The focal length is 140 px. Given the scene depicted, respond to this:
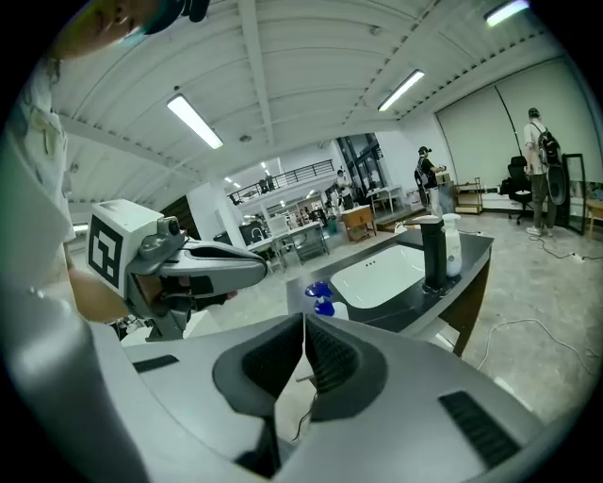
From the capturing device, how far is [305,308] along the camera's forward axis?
0.45 m

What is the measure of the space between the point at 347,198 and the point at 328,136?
5.974 feet

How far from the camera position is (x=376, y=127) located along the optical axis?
311.1cm

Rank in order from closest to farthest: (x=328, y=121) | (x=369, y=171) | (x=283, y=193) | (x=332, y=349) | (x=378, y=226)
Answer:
(x=332, y=349)
(x=328, y=121)
(x=378, y=226)
(x=283, y=193)
(x=369, y=171)

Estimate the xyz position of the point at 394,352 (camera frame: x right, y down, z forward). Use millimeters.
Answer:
(38, 46, 46)

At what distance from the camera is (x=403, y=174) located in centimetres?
368.8

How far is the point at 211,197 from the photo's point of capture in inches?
133.90

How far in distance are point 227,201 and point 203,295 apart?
3560 millimetres

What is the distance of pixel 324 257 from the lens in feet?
10.55

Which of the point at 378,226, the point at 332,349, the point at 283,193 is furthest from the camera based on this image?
the point at 283,193

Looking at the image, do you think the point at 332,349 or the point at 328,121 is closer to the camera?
the point at 332,349

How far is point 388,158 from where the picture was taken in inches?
155.69

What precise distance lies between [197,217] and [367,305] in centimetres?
410.3

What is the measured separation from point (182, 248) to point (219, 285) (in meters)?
0.08

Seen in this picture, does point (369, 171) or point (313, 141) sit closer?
point (313, 141)

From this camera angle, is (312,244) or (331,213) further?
(331,213)

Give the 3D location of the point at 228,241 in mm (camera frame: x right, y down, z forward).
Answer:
(-1799, -37, 3173)

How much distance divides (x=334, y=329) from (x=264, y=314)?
7.087 feet

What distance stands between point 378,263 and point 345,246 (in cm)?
278.3

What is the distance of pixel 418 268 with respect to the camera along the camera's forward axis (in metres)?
0.51

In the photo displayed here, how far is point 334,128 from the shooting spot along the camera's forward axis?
3007 mm

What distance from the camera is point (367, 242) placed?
3.08m

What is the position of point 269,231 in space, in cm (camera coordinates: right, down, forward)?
(-86.4, -30.2, 355.9)
